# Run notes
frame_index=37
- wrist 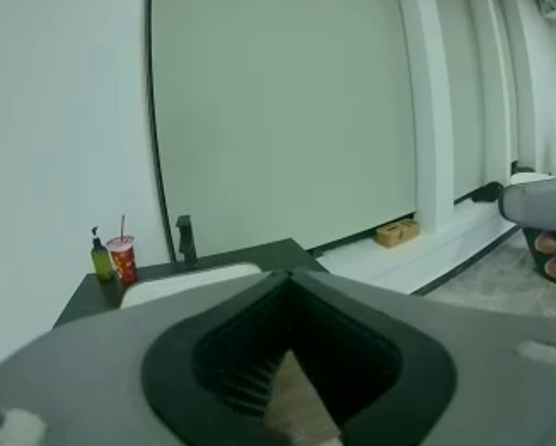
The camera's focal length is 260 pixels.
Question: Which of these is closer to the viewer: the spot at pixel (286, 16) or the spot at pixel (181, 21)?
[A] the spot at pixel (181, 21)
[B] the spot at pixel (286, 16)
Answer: A

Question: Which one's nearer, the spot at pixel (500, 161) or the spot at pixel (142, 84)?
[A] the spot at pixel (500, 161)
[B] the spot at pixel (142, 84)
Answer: B

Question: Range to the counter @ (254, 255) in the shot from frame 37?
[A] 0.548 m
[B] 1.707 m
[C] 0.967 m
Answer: C

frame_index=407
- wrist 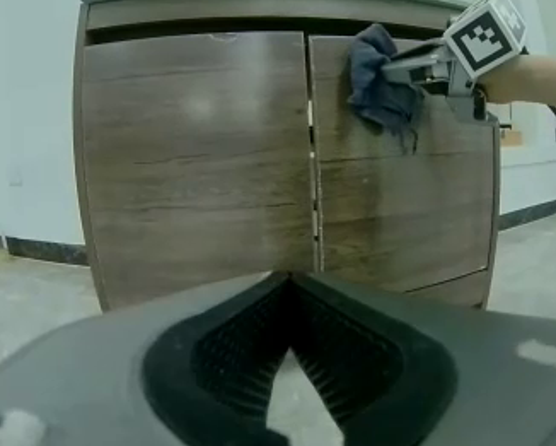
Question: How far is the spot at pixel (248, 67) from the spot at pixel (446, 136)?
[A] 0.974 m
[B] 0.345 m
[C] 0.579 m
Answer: B

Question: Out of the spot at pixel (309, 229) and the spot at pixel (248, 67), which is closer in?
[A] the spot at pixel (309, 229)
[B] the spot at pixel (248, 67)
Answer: B

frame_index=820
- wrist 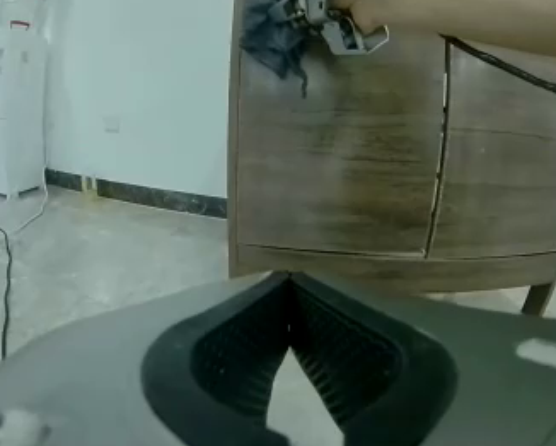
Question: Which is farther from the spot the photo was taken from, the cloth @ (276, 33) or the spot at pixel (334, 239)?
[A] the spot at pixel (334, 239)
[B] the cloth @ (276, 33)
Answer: A

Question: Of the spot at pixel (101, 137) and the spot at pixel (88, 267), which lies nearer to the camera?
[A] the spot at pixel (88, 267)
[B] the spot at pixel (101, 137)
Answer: A

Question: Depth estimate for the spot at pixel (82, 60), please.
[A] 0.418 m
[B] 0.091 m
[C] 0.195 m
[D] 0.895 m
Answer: D

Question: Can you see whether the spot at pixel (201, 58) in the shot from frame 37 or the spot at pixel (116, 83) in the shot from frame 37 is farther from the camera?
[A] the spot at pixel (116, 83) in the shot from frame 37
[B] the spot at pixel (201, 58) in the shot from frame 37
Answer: B

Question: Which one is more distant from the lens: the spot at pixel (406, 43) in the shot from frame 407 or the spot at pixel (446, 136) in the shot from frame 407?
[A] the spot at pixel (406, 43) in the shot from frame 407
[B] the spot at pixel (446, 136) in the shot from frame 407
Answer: B

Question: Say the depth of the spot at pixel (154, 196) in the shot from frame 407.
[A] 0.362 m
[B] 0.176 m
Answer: A

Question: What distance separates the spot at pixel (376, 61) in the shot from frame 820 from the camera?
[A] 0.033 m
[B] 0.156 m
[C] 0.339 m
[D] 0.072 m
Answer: C

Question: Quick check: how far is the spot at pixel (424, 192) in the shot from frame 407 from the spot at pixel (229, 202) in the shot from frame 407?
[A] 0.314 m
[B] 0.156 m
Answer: A

